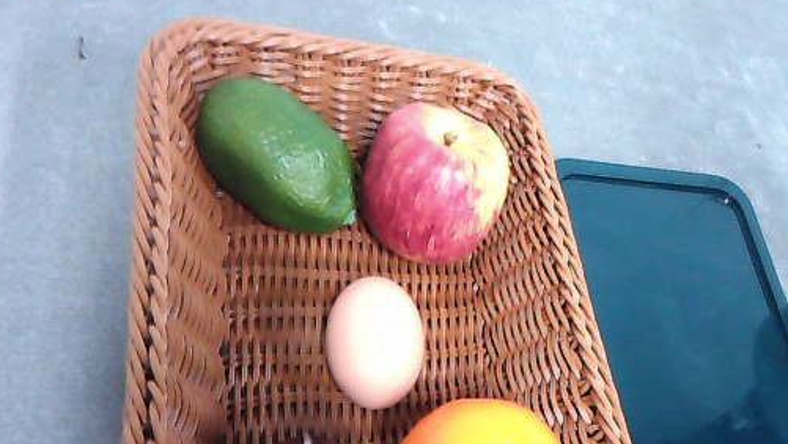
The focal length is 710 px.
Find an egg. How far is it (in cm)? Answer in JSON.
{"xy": [375, 337], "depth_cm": 31.0}
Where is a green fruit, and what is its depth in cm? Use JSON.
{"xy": [269, 150], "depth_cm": 32.1}
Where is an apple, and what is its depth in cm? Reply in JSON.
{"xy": [438, 164], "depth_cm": 32.6}
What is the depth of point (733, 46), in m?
0.613
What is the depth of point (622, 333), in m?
0.419
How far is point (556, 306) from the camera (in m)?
0.345
